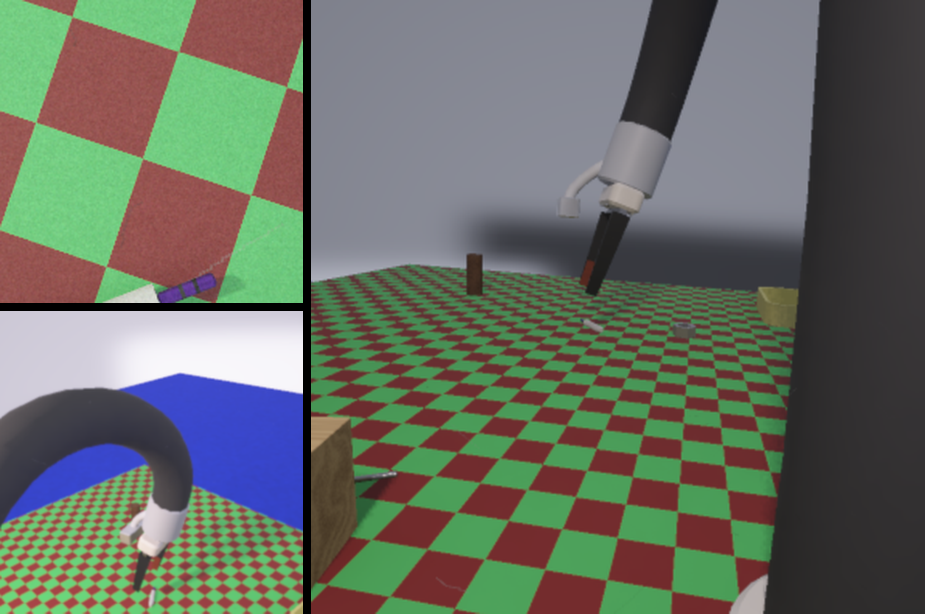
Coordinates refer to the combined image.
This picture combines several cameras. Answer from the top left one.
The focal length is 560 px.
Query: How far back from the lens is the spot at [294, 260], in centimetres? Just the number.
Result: 13.6
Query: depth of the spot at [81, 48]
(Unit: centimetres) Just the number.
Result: 13.6
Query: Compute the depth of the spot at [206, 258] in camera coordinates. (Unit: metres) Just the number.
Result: 0.135
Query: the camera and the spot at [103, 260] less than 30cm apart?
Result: yes
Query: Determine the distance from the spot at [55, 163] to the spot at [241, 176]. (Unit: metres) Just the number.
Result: 0.045
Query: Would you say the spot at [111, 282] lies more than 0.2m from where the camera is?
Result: no
